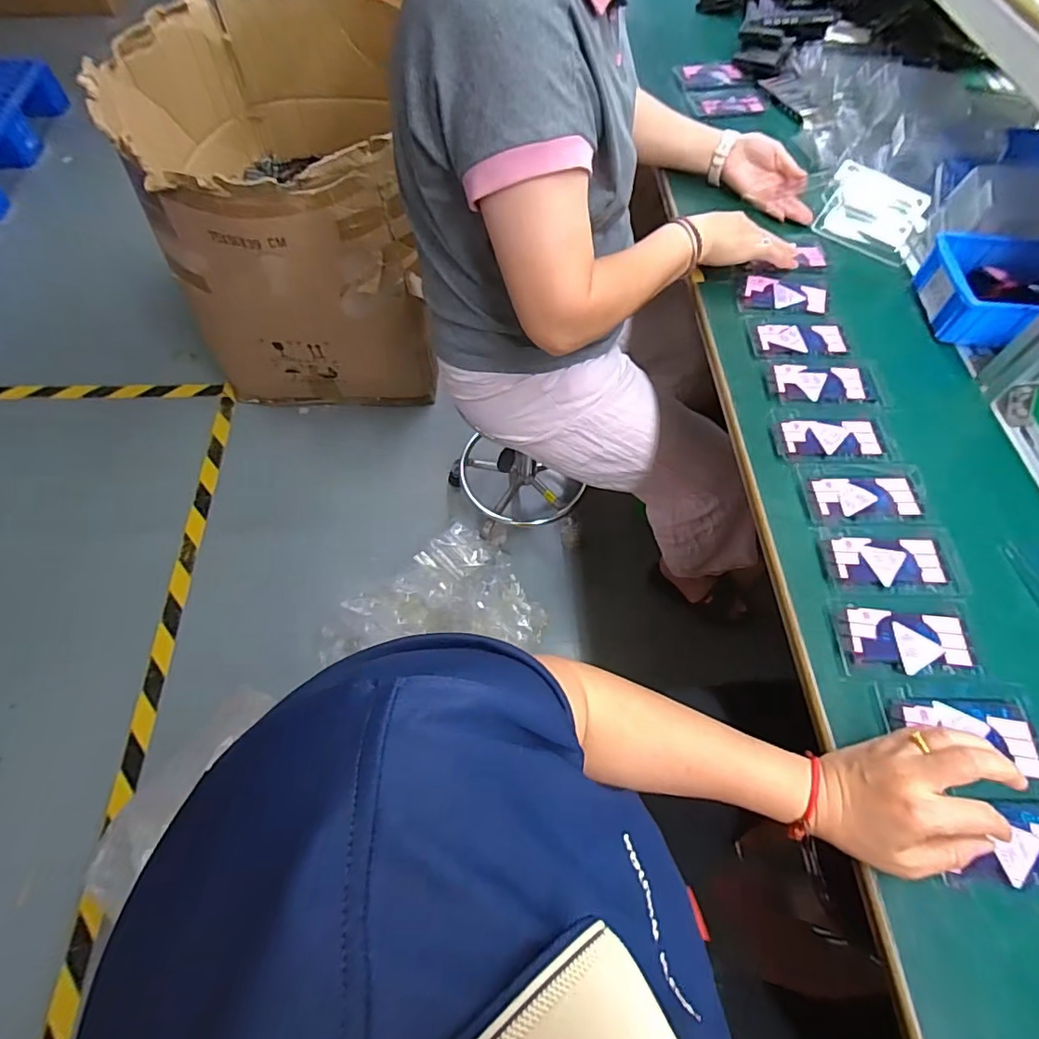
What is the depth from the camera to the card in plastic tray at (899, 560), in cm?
52.1
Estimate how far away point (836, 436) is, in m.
0.587
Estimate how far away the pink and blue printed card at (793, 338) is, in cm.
66.5
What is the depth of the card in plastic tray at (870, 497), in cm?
55.5
